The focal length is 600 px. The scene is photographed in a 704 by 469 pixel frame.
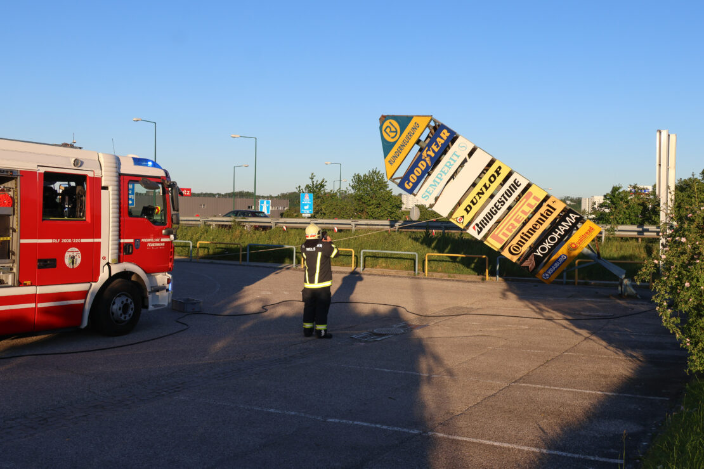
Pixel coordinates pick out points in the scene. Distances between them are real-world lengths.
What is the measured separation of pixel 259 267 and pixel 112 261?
45.9ft

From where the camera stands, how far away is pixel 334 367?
839 centimetres

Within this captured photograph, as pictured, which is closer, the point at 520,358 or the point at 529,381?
the point at 529,381

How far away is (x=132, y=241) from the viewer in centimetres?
1067

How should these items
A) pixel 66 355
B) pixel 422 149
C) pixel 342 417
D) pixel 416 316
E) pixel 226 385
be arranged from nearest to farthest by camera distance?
pixel 342 417
pixel 226 385
pixel 66 355
pixel 416 316
pixel 422 149

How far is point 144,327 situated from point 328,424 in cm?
659

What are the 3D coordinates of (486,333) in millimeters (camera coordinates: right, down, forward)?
(2519, 1852, 11211)

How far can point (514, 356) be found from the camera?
9211 millimetres

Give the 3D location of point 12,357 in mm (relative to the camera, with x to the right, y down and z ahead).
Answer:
(-4933, 1792, 8672)

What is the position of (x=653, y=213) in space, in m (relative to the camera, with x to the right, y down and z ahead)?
(15.75, -1.11, 31.17)

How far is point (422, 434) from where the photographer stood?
5.70 meters

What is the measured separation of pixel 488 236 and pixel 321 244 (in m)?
6.79

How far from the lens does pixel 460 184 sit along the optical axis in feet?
51.4

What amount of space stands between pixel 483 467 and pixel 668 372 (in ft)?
15.1

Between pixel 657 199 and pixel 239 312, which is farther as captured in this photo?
pixel 657 199

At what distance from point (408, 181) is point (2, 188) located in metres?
9.91

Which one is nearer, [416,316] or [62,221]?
[62,221]

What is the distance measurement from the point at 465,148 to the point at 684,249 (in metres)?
8.84

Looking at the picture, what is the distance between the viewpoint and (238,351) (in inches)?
371

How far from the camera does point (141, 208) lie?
429 inches

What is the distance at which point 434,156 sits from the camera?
15.8 meters

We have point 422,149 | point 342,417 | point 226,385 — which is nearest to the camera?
point 342,417

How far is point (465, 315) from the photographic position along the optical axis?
1316 cm
